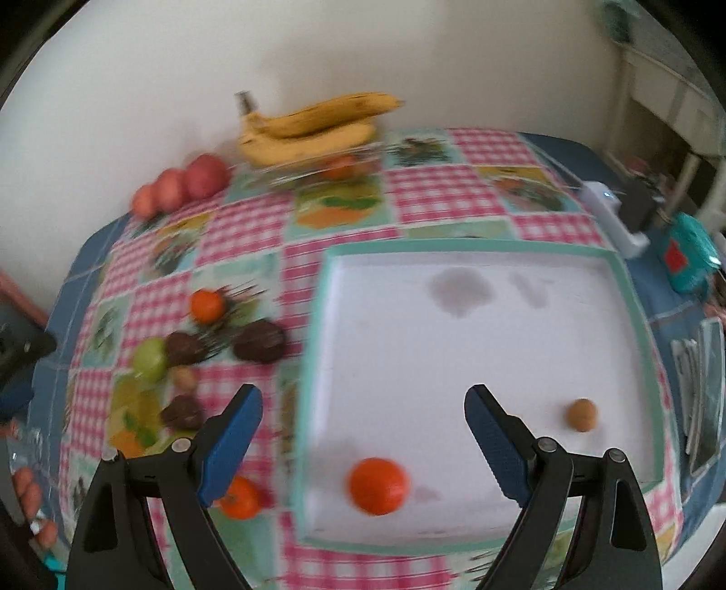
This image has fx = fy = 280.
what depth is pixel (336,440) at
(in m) The camera is 0.182 m from pixel (336,440).
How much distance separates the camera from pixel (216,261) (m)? 0.288 m, roughly.
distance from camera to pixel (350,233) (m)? It's 0.271 m away.
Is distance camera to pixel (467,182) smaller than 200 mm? No.
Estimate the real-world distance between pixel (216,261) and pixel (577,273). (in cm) Best guess: 39.2 cm.
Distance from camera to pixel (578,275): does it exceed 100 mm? Yes.
